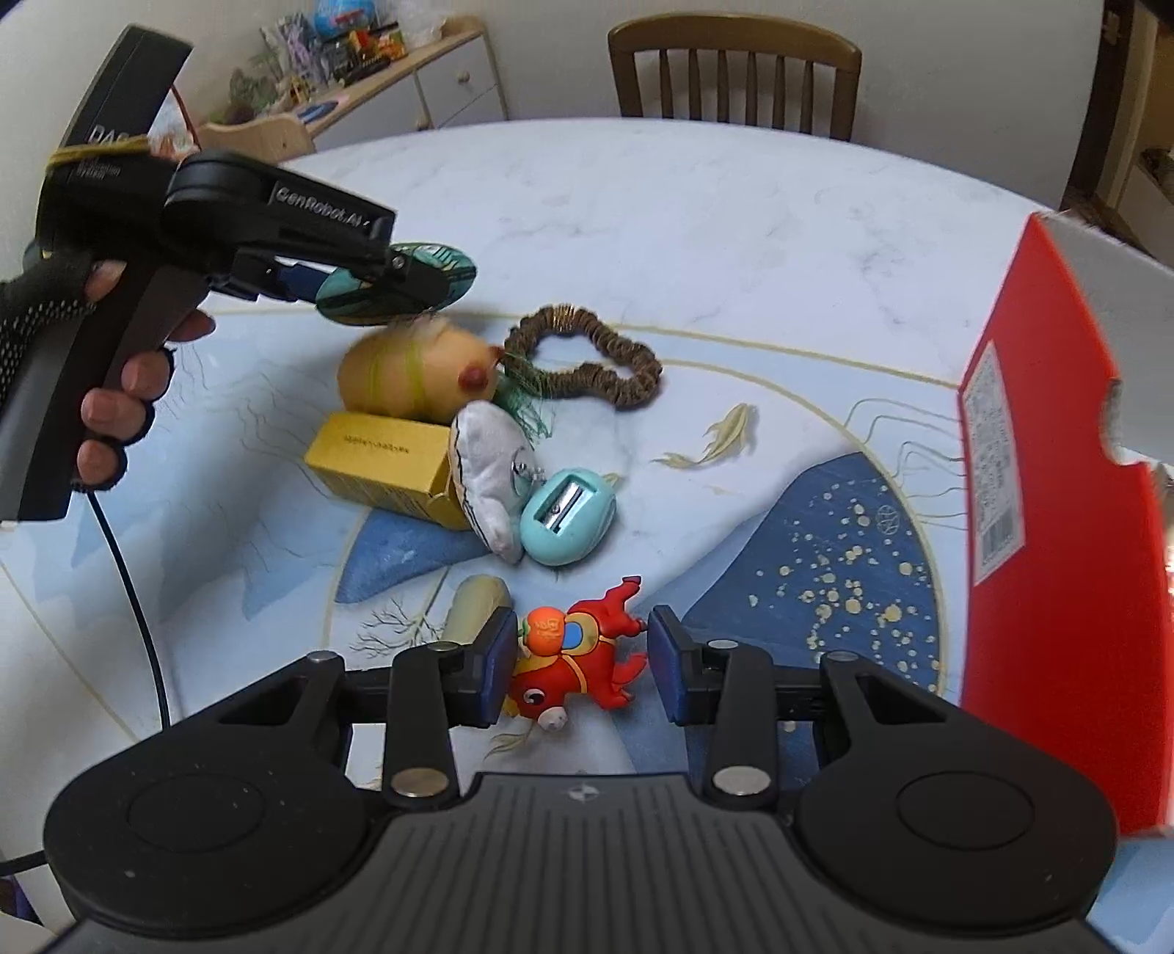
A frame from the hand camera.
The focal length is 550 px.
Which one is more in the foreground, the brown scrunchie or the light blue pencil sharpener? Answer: The light blue pencil sharpener, it seems.
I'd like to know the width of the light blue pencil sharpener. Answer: My estimate is 1.6 inches.
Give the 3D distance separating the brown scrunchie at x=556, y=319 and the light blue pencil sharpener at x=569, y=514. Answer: approx 4.8 inches
